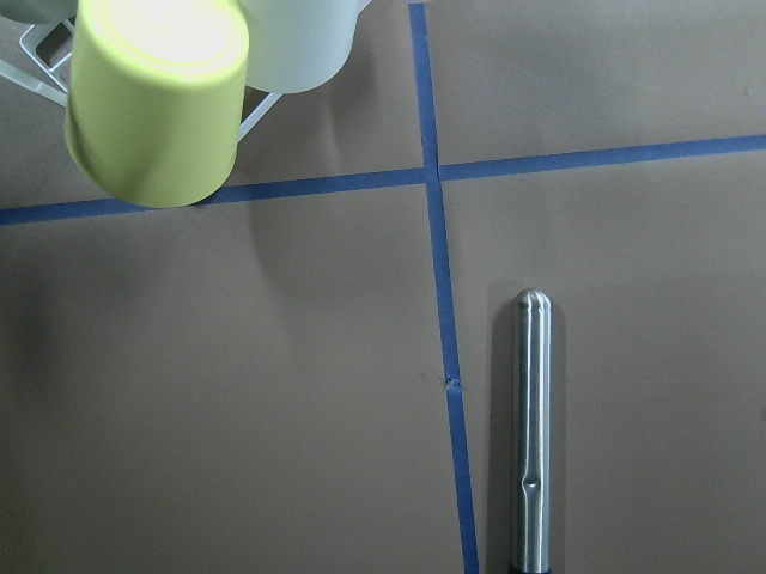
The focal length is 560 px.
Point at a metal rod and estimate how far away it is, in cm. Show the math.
Position in the image: (530, 550)
Edge pixels: (515, 431), (549, 431)
Size in the image = 549 - 515 = 34 px
Actual size ≈ 2.1 cm
Distance = focal length * actual size / size in the image = 560 * 2.1 / 34 = 34.6 cm
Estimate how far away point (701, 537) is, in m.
0.365
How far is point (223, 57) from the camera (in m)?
0.199
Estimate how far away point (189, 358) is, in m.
0.350
